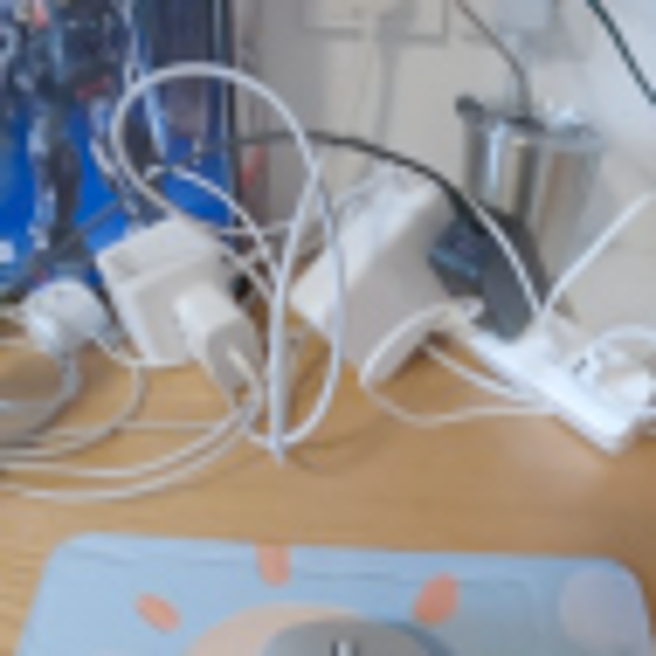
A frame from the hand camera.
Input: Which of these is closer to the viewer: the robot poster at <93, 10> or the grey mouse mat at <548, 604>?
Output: grey mouse mat
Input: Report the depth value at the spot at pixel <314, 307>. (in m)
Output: 0.275
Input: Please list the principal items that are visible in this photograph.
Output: The visible items include white cables, white plugs or adapters, a power strip, a dark block-shaped object, a metallic container, a blue picture, a patterned mat and a rounded grey object.
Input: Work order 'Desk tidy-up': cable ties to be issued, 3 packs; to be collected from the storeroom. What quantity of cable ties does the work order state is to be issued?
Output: 3 packs.
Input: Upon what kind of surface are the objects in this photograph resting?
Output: A wooden tabletop.
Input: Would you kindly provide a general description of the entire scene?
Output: The blurry photograph shows a cluttered tabletop on which white cables, white plugs or adapters and a power strip lie in a tangle. A metallic container stands near the pale wall at the back, and a blue picture with armoured-looking figures is at the left. In the foreground, a rounded grey object rests on a light blue mat with orange spots.
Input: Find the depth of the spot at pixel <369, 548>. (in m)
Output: 0.239
